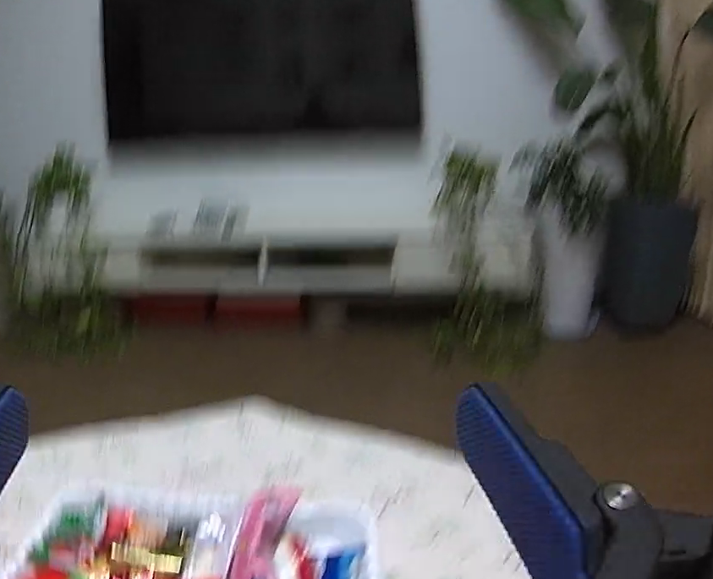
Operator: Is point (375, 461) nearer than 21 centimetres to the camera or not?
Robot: No
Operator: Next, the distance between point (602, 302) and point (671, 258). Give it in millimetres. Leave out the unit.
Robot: 428
